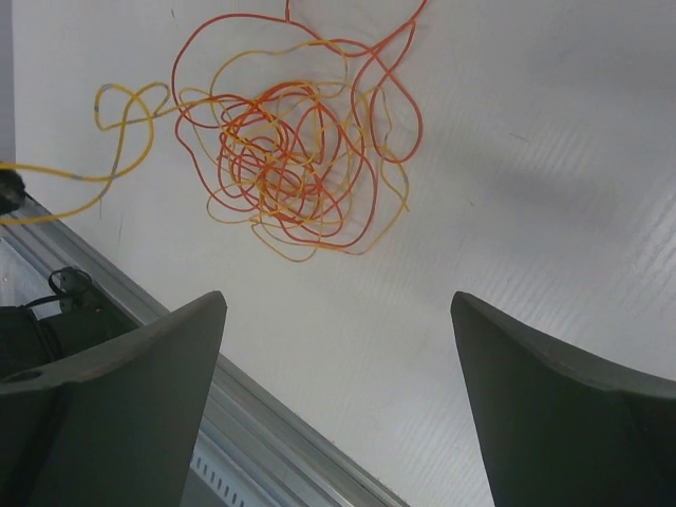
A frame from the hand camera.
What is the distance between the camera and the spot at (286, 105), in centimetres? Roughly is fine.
29 cm
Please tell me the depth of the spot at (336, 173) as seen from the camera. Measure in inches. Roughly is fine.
11 in
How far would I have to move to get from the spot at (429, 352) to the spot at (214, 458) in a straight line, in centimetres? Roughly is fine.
29 cm
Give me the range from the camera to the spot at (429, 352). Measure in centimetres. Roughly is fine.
27 cm
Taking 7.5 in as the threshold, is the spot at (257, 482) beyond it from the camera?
yes
